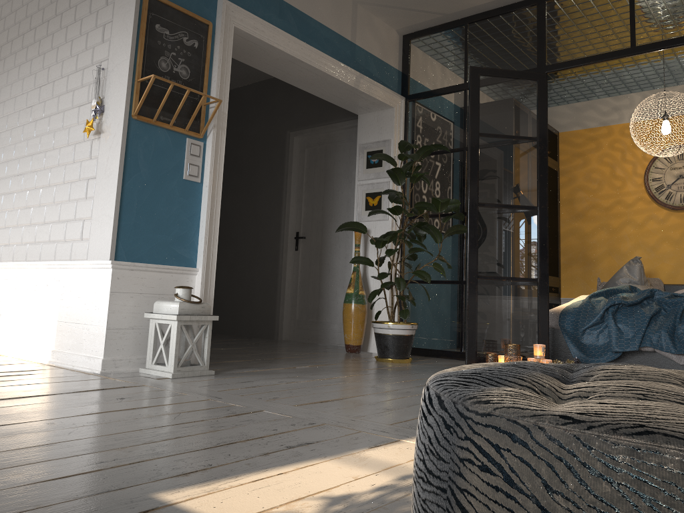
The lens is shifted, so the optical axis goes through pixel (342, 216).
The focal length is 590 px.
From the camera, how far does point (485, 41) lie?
16.9 feet

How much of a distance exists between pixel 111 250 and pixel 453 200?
270 centimetres

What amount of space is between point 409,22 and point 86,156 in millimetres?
3214

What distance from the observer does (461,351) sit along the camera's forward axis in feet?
16.0

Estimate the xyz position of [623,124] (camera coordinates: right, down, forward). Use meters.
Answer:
(3.27, -1.06, 6.87)

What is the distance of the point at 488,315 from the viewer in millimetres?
4411

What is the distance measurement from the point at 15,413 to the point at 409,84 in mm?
4390

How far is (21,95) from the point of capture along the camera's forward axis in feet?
13.8

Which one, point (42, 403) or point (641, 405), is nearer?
point (641, 405)

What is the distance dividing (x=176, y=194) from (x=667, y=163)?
5442mm

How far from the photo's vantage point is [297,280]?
639cm

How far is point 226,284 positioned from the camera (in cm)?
693

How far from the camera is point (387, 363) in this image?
4355 millimetres

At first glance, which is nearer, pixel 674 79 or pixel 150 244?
pixel 150 244

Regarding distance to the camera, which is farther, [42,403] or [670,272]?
[670,272]

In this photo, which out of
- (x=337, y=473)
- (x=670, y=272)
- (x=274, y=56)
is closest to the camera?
(x=337, y=473)

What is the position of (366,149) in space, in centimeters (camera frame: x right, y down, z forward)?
(23, -63, 558)

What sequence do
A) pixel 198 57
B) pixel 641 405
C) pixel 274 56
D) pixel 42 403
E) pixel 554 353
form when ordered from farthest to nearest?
1. pixel 554 353
2. pixel 274 56
3. pixel 198 57
4. pixel 42 403
5. pixel 641 405

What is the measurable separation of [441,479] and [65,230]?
3.40 m

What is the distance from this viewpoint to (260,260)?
663cm

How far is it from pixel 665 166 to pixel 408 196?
10.4 ft

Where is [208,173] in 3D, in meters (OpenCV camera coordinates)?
(-0.83, -0.27, 3.69)

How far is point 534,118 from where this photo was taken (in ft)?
15.3
